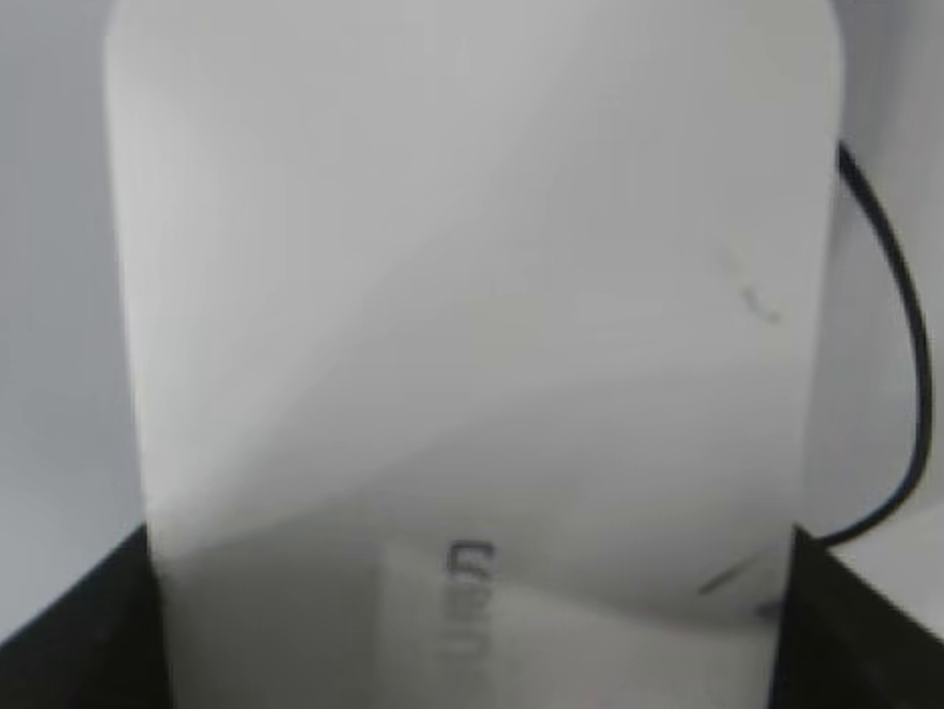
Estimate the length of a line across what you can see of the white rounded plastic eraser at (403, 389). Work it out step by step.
Physical size ≈ 6.1 cm
Edge pixels: (135, 389), (808, 389)
Size in the image = 808 - 135 = 673 px
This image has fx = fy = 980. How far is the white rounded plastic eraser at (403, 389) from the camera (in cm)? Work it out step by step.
Depth = focal length * physical size / size in the image = 980 * 6.1 / 673 = 8.9 cm
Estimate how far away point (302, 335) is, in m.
0.088
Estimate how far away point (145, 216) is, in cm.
8.7
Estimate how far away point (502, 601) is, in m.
0.094
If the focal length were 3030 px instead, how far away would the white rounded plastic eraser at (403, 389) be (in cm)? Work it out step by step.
Depth = focal length * physical size / size in the image = 3030 * 6.1 / 673 = 27.5 cm
